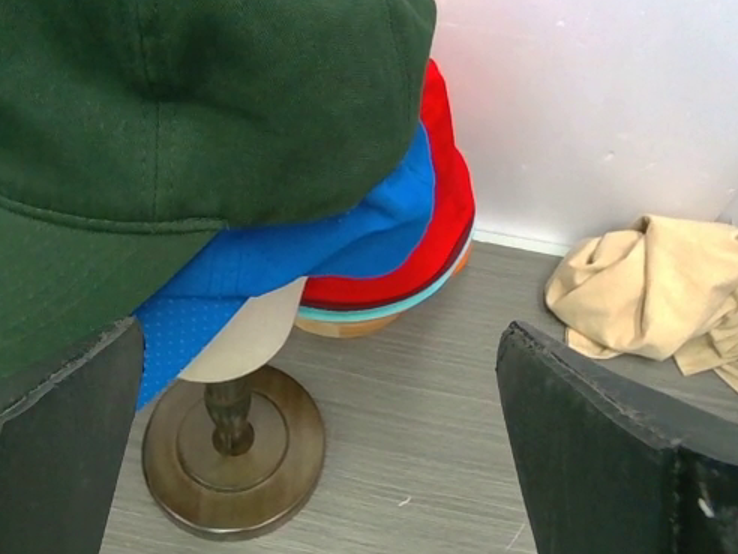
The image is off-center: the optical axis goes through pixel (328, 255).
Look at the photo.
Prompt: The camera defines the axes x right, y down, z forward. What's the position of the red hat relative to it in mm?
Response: (5, 30, 516)

